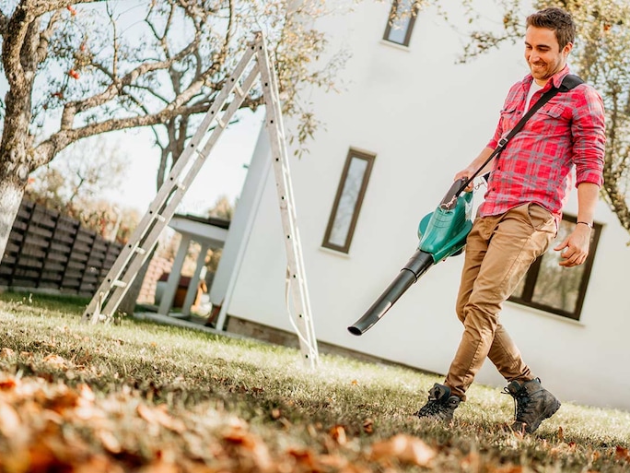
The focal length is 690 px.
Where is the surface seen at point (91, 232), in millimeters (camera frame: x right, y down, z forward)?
(-6291, -104, 19447)

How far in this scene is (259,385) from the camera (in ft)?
13.5

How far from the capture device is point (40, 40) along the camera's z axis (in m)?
8.05

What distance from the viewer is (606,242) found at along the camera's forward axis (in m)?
10.4

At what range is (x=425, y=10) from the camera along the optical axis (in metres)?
10.9

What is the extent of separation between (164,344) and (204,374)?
74.4 inches

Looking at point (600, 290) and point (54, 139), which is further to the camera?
point (600, 290)

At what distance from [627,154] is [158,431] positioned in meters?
8.99

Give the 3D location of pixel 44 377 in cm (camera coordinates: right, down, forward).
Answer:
(-104, 54, 266)

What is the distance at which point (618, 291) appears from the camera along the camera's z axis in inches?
406

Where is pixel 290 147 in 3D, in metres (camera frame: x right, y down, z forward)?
(-0.37, -1.35, 10.53)

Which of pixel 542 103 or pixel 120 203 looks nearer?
pixel 542 103

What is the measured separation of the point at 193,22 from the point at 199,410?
26.2ft

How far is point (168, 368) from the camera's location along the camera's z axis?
4172 millimetres

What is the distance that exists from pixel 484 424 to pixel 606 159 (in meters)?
6.29

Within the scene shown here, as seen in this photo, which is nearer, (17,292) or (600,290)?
(600,290)

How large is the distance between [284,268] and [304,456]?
8.62 metres

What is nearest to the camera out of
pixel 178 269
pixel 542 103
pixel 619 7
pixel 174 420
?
pixel 174 420

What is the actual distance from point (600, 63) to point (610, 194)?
6.01 ft

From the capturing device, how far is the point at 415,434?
9.06 ft

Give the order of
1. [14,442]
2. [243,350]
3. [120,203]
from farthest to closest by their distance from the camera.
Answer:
[120,203]
[243,350]
[14,442]

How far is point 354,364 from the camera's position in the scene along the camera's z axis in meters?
8.39

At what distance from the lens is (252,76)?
23.1 ft
